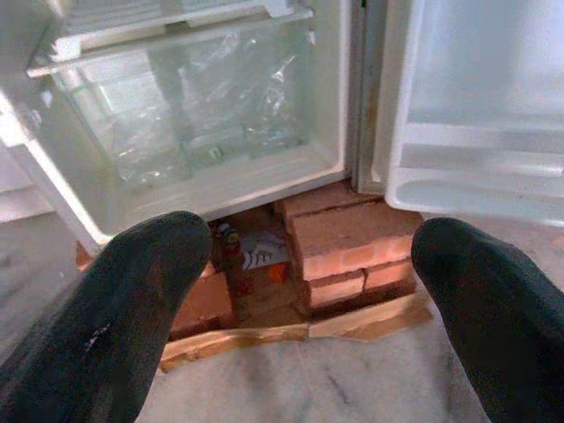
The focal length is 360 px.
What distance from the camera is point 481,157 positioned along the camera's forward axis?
394 mm

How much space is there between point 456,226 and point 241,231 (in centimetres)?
75.6

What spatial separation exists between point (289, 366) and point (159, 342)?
583 mm

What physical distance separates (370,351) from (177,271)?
0.603m

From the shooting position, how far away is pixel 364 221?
564 mm

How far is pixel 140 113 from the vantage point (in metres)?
0.529

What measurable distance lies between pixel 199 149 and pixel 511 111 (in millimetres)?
437

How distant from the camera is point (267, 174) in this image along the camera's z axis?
59.3 centimetres

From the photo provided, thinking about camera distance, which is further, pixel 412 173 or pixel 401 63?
pixel 412 173

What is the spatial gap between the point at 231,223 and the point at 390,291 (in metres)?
0.394

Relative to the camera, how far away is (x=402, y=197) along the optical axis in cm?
44.7

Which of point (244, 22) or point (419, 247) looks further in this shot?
point (244, 22)

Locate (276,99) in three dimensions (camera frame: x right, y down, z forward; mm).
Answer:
(-13, -176, 572)

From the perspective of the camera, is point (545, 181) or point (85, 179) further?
point (85, 179)

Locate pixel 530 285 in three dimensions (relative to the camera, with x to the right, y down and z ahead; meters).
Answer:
(0.044, 0.013, 0.064)

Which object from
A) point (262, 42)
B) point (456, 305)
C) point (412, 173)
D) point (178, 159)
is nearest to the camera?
point (456, 305)

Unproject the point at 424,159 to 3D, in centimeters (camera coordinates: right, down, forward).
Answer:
(15.9, -5.8, 41.1)

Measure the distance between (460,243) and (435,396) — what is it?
587mm

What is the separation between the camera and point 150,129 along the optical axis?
54.9cm

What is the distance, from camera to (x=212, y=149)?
0.600 m

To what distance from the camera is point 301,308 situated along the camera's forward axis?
667 mm

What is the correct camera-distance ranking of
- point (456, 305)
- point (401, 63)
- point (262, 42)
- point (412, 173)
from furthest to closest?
point (262, 42) → point (412, 173) → point (401, 63) → point (456, 305)

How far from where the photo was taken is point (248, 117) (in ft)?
1.903
